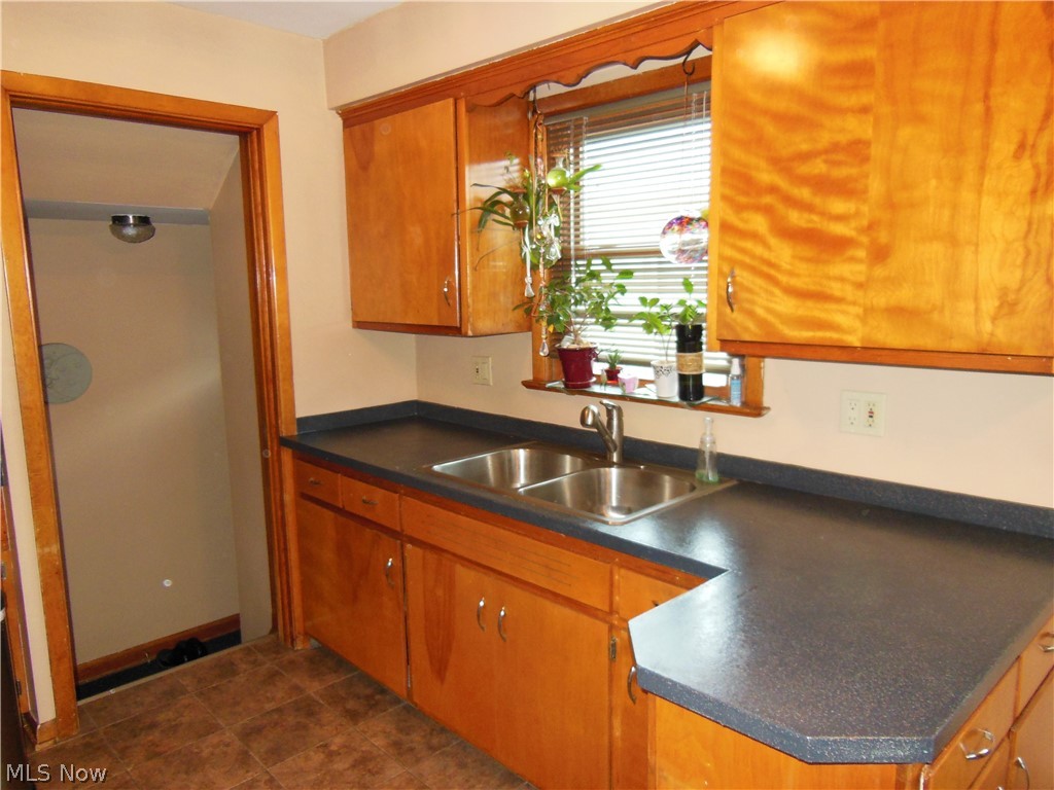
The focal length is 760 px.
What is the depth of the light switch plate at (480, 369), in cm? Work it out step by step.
Endpoints: (482, 356), (482, 385)
Physical size ~ 11.8 cm
Size in the image = 385 - 356 = 29 px
Depth = focal length * physical size / size in the image = 760 * 11.8 / 29 = 309.2 cm
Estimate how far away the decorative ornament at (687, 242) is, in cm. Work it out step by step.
Endpoints: (685, 214), (685, 265)
Physical size ~ 13.6 cm
Size in the image = 265 - 214 = 51 px
Depth = focal length * physical size / size in the image = 760 * 13.6 / 51 = 202.7 cm
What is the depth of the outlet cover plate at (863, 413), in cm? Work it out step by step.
Endpoints: (863, 391), (863, 434)
Physical size ~ 11.2 cm
Size in the image = 434 - 391 = 43 px
Depth = focal length * physical size / size in the image = 760 * 11.2 / 43 = 198.0 cm
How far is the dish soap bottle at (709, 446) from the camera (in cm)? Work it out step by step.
Endpoints: (706, 416), (712, 484)
Physical size ~ 19.9 cm
Size in the image = sqrt((712 - 706)**2 + (484 - 416)**2) = 68 px
Depth = focal length * physical size / size in the image = 760 * 19.9 / 68 = 222.4 cm
